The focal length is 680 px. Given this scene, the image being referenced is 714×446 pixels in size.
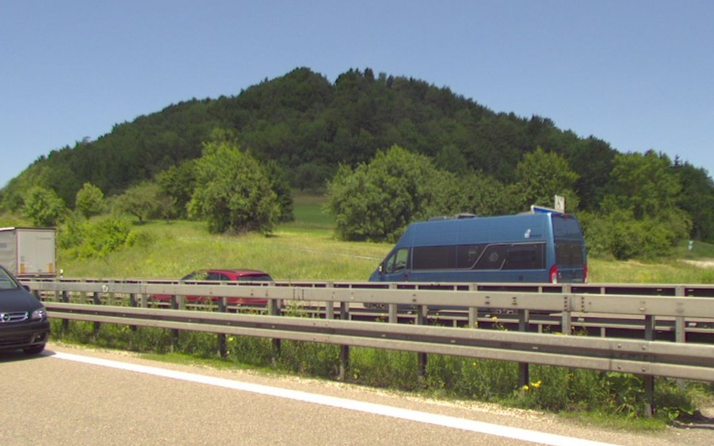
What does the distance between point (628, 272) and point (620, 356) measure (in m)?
9.08

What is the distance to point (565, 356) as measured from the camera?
664cm

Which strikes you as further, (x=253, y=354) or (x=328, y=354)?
(x=253, y=354)

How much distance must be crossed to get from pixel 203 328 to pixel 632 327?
614cm

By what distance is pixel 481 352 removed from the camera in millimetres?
7247

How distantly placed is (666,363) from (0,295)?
10.3m

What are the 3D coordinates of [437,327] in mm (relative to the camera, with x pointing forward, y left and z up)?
(9006, -1070, -1350)

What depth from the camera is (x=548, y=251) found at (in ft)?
52.5

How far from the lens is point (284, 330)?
9.25 m

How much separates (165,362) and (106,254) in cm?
5488

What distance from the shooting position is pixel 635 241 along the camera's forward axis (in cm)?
1493

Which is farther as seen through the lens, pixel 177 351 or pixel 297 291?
pixel 177 351

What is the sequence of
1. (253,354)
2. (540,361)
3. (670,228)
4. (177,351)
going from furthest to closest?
1. (670,228)
2. (177,351)
3. (253,354)
4. (540,361)

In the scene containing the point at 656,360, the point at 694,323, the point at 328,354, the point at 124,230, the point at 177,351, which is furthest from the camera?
the point at 124,230

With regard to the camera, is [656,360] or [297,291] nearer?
[656,360]

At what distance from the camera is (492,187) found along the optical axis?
6981 centimetres

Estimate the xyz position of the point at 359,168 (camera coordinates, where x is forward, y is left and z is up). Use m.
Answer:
(75.92, -0.29, 5.90)

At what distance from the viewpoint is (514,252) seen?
17.9 m

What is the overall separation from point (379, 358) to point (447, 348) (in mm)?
1570

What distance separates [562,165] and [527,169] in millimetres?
3832

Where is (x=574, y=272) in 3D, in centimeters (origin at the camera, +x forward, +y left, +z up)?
(1557, -500, -111)

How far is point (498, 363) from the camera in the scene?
8.02 metres

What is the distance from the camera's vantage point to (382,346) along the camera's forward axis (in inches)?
318
